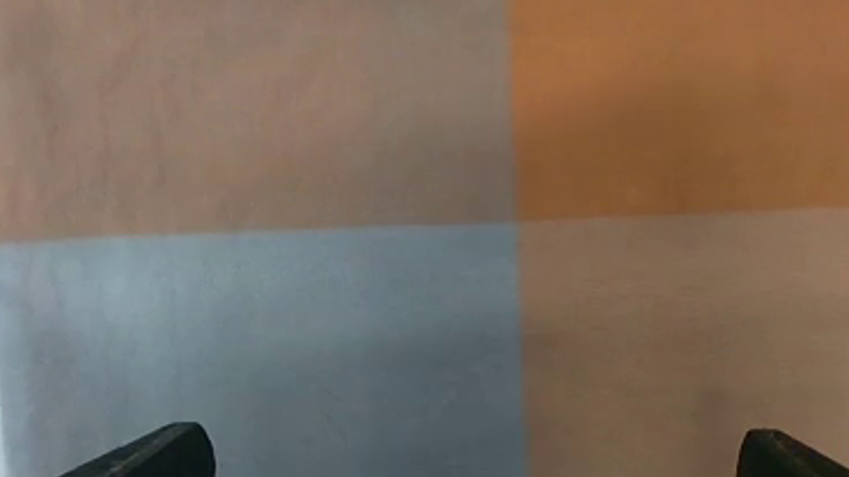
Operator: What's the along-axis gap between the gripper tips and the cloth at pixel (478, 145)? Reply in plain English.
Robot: The cloth lies ahead of the gripper tips, along the gripper axis, by 59 millimeters.
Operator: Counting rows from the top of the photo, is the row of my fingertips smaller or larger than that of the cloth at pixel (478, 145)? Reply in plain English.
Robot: The row number is larger for the fingertips.
